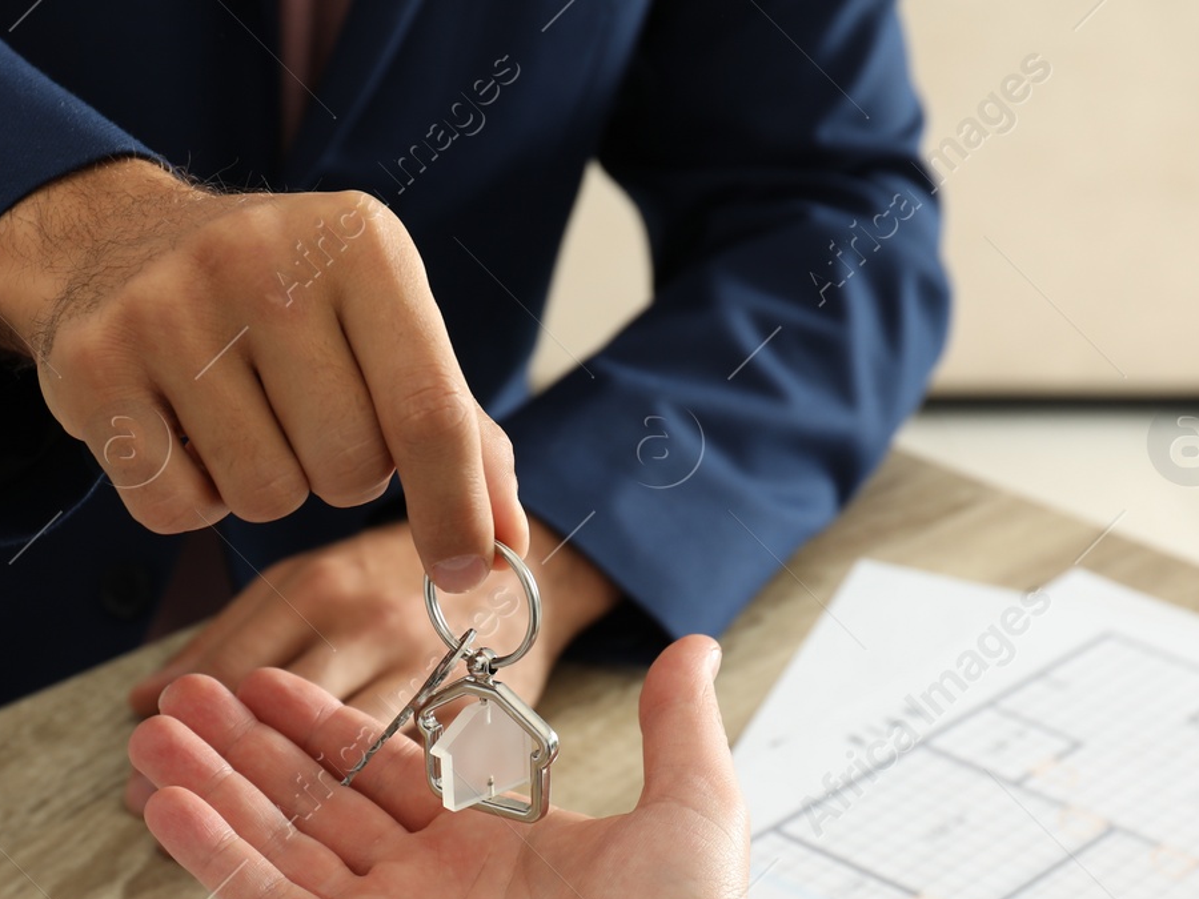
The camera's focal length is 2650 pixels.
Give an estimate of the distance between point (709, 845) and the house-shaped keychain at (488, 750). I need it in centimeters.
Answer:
6.3
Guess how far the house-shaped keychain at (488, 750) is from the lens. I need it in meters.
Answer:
0.697
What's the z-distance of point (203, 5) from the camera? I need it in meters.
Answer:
0.915
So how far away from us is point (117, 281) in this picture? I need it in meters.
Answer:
0.665
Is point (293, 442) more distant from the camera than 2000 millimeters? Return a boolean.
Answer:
False
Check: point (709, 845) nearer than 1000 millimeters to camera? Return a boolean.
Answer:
True
